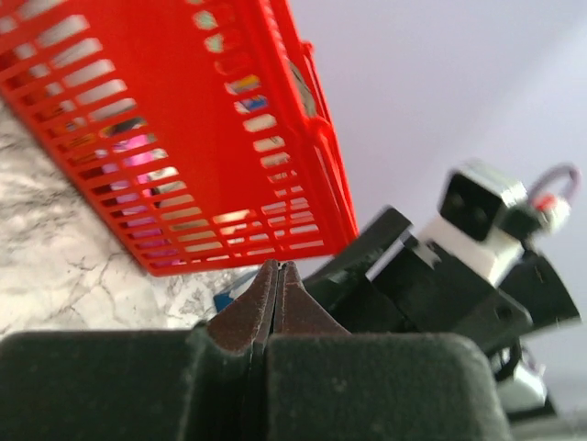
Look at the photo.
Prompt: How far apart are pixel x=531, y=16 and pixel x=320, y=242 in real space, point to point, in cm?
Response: My estimate is 67.1cm.

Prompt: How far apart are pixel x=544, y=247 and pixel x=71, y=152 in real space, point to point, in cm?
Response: My estimate is 77.4cm.

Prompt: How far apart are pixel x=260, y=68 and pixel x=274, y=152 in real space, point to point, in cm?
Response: My estimate is 6.6cm.

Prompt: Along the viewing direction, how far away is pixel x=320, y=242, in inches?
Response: Around 13.6in.

